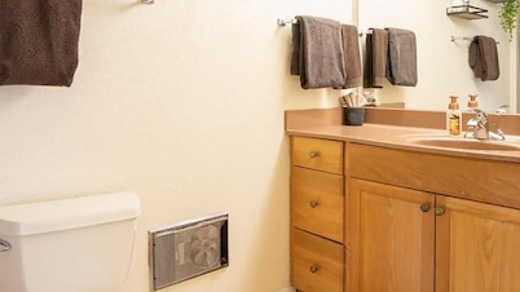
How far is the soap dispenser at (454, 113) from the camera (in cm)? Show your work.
Opposite edges: (454, 95), (453, 136)
Actual size ≈ 18.8 cm
Apparent size = √((454 - 453)² + (136 - 95)²) = 41 px
Focal length ≈ 460 px
Depth = focal length × actual size / apparent size = 460 × 18.8 / 41 = 210.9 cm
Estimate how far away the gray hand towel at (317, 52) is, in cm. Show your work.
Opposite edges: (316, 16), (320, 88)
Actual size ≈ 34.1 cm
Apparent size = √((320 - 316)² + (88 - 16)²) = 72 px
Depth = focal length × actual size / apparent size = 460 × 34.1 / 72 = 217.9 cm
